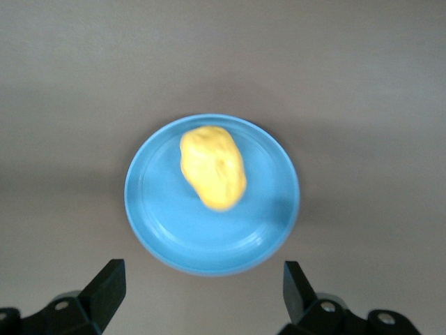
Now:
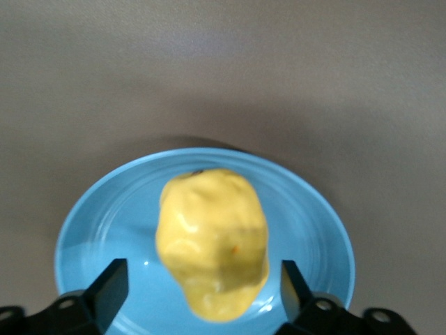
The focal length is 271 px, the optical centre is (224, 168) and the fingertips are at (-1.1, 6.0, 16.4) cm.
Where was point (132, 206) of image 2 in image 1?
[162, 159]
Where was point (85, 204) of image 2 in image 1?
[138, 159]
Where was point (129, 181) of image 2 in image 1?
[160, 142]
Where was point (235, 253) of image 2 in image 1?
[223, 165]
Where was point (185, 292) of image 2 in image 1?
[199, 193]
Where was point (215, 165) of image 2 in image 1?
[206, 125]
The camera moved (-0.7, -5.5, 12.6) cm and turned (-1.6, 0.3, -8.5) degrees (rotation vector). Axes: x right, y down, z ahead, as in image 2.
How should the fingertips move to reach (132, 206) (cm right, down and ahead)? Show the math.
In image 1: (162, 159)
Lens distortion: small
With the camera's turn undone = (162, 159) rotated by (1.6, -0.3, 8.5) degrees = (163, 142)
Disparity in y = 142 - 206 = -64 px
Pixels from centre = 142 - 168 = -26 px
Depth = (focal length * move down - pixels from centre * move ahead) / disparity = (271 * (-5.5) - (-26) * 12.6) / (-64) = (-1490.5 - (-327.6)) / (-64) = -1162.9 / (-64) = 18.2 cm
Right of the camera = (x - centre x) * depth / focal length = (132 - 224) * 18.2 / 271 = -6.2 cm
Down from the camera = (y - centre y) * depth / focal length = (206 - 168) * 18.2 / 271 = 2.6 cm
Offset = (right, down, depth) - fingertips = (-6.2, 2.6, 18.2) - (-1.1, 6.0, 16.4) = (-5.1, -3.4, 1.8) cm
Between the fingers? no
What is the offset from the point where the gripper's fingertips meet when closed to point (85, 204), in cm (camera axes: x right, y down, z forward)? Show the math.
In image 1: (138, 159)
Lens distortion: small
With the camera's turn undone = (138, 159) rotated by (1.6, -0.3, 8.5) degrees = (139, 139)
Disparity in y = 139 - 204 = -65 px
Pixels from centre = 139 - 168 = -29 px
Depth = (focal length * move down - pixels from centre * move ahead) / disparity = (271 * (-5.5) - (-29) * 12.6) / (-65) = (-1490.5 - (-365.4)) / (-65) = -1125.1 / (-65) = 17.3 cm
Right of the camera = (x - centre x) * depth / focal length = (85 - 224) * 17.3 / 271 = -8.9 cm
Down from the camera = (y - centre y) * depth / focal length = (204 - 168) * 17.3 / 271 = 2.3 cm
Offset = (right, down, depth) - fingertips = (-8.9, 2.3, 17.3) - (-1.1, 6.0, 16.4) = (-7.8, -3.7, 0.9) cm
Between the fingers? no
